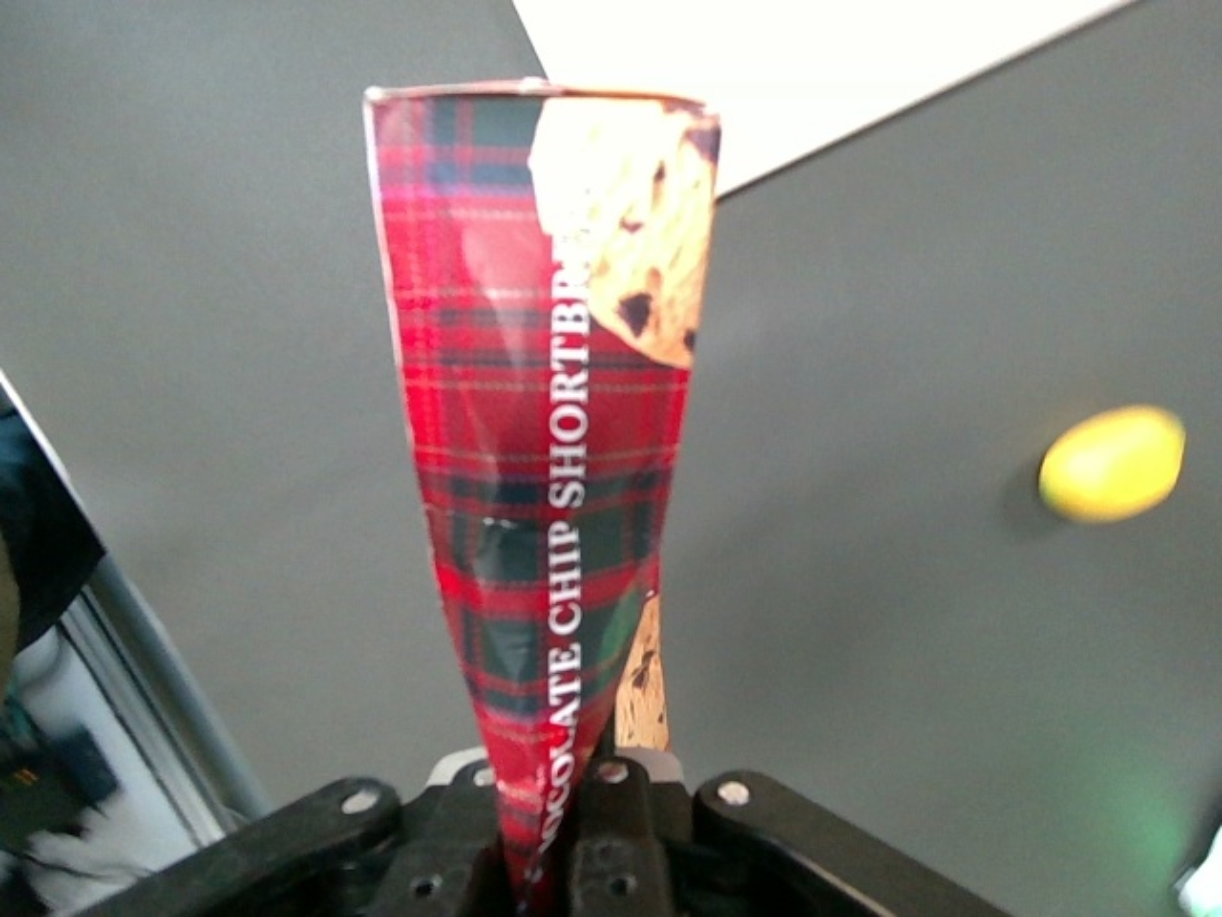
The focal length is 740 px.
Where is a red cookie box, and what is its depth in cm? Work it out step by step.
Pixel: (554, 459)
Opposite edges: (539, 83), (585, 771)
Apparent span = √((585 - 539)² + (771 - 83)²) = 690 px
Actual span ≈ 8.9 cm
Depth = focal length · actual span / apparent span = 740 · 8.9 / 690 = 9.5 cm
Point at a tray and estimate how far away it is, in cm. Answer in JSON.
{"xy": [802, 67], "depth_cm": 43.2}
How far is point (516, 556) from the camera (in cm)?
9.2
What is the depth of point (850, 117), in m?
0.44
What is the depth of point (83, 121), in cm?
44.7
